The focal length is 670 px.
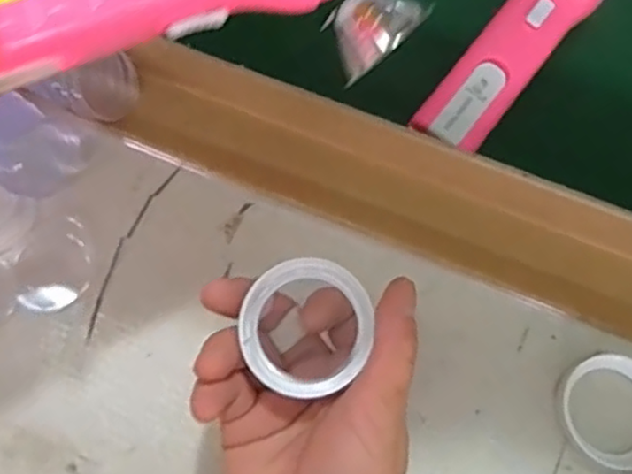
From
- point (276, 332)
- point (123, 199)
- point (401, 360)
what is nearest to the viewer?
point (401, 360)

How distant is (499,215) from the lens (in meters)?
0.376

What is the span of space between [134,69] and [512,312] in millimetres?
266

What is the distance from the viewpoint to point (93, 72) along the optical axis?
1.313ft

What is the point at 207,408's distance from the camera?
0.850 feet

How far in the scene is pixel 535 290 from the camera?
1.229ft

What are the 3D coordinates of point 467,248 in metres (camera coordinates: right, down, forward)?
(0.086, 0.005, 0.380)

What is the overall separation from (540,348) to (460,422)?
59mm

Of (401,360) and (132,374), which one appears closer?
(401,360)

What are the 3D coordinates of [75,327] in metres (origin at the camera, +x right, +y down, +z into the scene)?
(-0.132, 0.049, 0.375)

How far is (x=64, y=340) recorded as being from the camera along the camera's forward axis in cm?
37.3

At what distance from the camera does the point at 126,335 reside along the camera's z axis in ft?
1.233

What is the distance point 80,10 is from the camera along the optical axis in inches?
7.62

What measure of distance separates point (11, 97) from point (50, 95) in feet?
0.071

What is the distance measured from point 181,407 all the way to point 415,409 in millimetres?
123

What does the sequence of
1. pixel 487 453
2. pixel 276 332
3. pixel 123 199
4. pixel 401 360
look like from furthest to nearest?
pixel 123 199, pixel 487 453, pixel 276 332, pixel 401 360

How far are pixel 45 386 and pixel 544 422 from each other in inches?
10.37

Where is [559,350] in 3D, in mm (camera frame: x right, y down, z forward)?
(131, 60, 368)

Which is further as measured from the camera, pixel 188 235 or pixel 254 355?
pixel 188 235

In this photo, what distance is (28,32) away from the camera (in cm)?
19.2

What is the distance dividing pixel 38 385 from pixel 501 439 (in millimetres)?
244

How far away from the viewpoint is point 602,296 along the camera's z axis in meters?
0.372

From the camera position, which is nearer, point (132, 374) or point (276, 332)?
point (276, 332)
